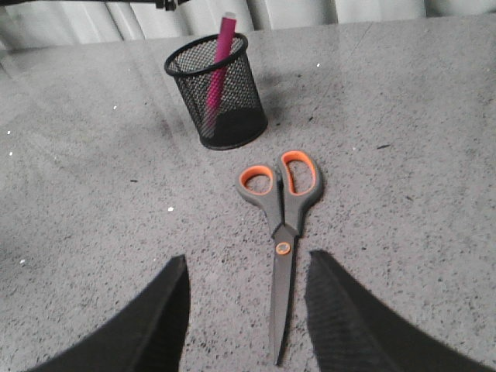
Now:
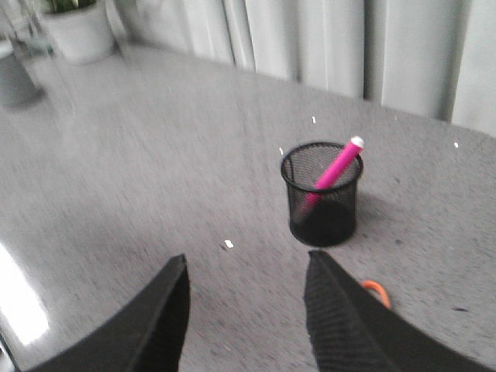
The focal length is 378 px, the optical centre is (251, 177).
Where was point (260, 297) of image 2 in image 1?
[182, 205]
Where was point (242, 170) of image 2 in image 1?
[145, 114]
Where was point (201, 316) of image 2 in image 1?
[119, 242]
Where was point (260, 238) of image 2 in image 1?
[172, 159]
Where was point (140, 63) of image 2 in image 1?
[22, 68]
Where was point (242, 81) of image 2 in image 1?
[133, 50]
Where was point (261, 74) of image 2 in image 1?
[151, 39]
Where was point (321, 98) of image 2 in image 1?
hidden
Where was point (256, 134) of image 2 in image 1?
[154, 83]
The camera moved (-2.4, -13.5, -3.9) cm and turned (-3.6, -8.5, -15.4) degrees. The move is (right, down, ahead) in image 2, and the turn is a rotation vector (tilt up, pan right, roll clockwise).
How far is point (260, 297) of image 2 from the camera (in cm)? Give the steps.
Match in image 1: (182, 205)
Lens distortion: small
Without the rotation = (182, 205) rotated by (3.6, 8.5, 15.4) degrees = (237, 170)
Shift in y = 170 - 297 = -127 px
Pixels from centre = 170 - 177 = -7 px
Depth = (focal length * move down - pixels from centre * move ahead) / shift = (378 * (-13.5) - (-7) * (-3.9)) / (-127) = (-5103 - 27.3) / (-127) = -5130.3 / (-127) = 40.4 cm
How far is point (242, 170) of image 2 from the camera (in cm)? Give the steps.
Match in image 1: (145, 114)
Lens distortion: small
Without the rotation = (145, 114) rotated by (3.6, 8.5, 15.4) degrees = (225, 73)
Shift in y = 73 - 170 = -97 px
Pixels from centre = 73 - 177 = -104 px
Depth = (focal length * move down - pixels from centre * move ahead) / shift = (378 * (-13.5) - (-104) * (-3.9)) / (-97) = (-5103 - 405.6) / (-97) = -5508.6 / (-97) = 56.8 cm
